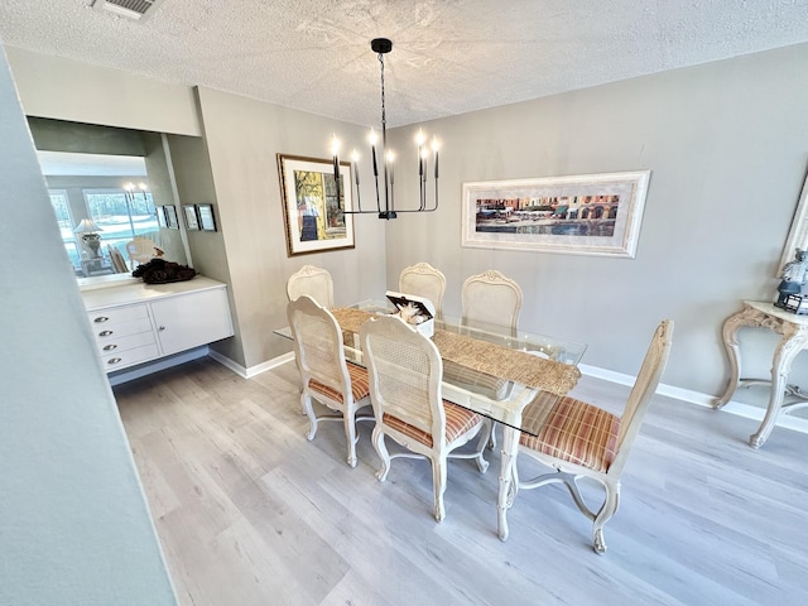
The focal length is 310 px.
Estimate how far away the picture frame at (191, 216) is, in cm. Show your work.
Edge pixels: (188, 204), (194, 230)
Physical size ≈ 25.0 cm
Size in pixels = sqrt((194 - 188)^2 + (230 - 204)^2) = 27 px
Depth = focal length * physical size / size in pixels = 310 * 25.0 / 27 = 287.0 cm
